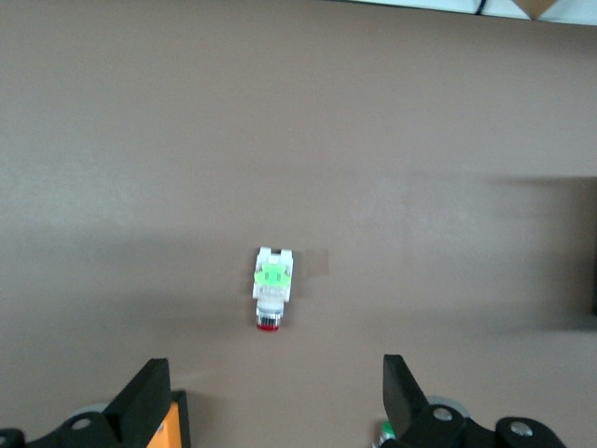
Which way to the red button at (271,287) from the tool tip, left or right?
left

Approach-axis distance from fingertips to the red button at (271,287), please.
~19.6 centimeters

